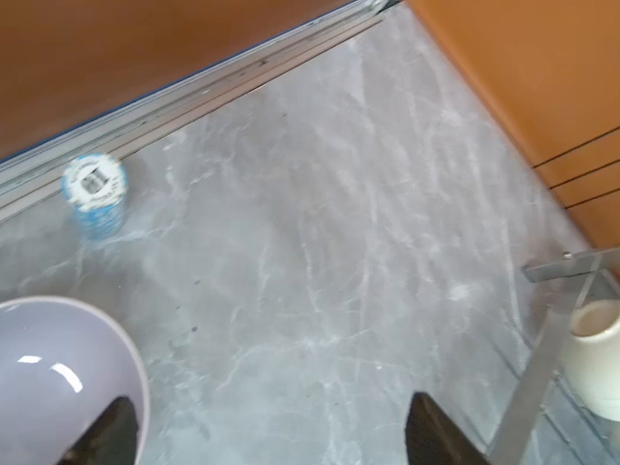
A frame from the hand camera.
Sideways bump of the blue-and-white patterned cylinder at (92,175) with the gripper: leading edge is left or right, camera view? Left
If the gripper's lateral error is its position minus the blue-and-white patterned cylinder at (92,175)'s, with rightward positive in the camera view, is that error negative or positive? Positive
